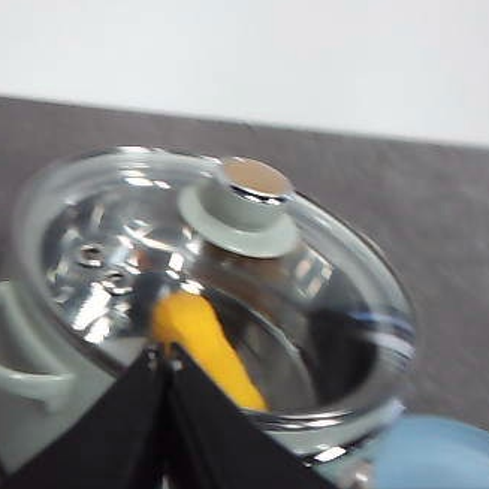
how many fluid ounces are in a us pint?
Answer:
16 fluid ounces
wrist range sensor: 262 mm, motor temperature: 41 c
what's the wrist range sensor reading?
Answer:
262 mm
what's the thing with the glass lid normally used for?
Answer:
cooking food
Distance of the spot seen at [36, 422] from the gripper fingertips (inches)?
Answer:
8.8
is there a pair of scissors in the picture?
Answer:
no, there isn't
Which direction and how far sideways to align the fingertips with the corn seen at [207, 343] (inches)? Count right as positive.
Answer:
+1.0
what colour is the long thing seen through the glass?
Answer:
yellow
